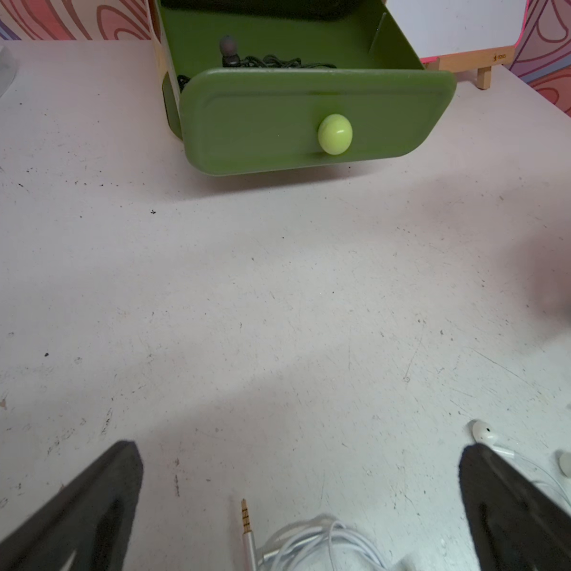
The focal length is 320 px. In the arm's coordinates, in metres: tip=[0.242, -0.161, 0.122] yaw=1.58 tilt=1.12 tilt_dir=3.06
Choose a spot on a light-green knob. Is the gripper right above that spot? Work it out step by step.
Light-green knob: pixel (336, 132)
Where the gripper would land: (271, 495)
Gap right in the image ≈ 0.021 m
Gap up in the image ≈ 0.185 m
Image right, in the arm's axes = (cos(yaw), sin(yaw)) = (cos(1.58), sin(1.58)) = (-0.009, 1.000)
Image up, in the arm's axes = (-sin(yaw), cos(yaw)) = (-1.000, -0.009)
Move = gap right × image right + gap up × image up = 0.021 × (-0.009, 1.000) + 0.185 × (-1.000, -0.009) = (-0.185, 0.019) m
Target = tip + move = (0.242, -0.161) + (-0.185, 0.019) = (0.057, -0.142) m
Distance to move = √((-0.185)² + 0.019²) = 0.186 m
Lined up (within 0.02 m)? 0.186 ≥ 0.02, so no
